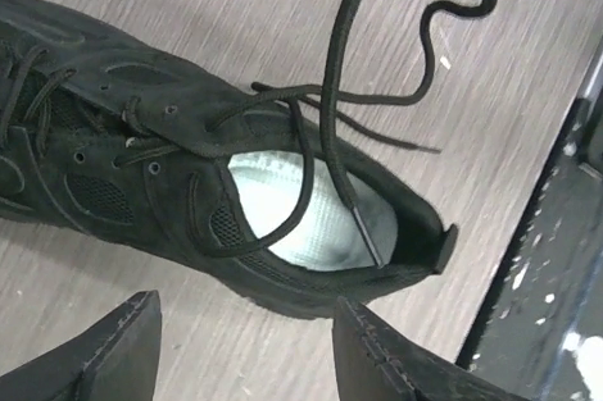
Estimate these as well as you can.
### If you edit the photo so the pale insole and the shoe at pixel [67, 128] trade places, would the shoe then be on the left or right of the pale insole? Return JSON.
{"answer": "right"}

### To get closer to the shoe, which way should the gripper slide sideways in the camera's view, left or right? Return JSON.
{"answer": "left"}

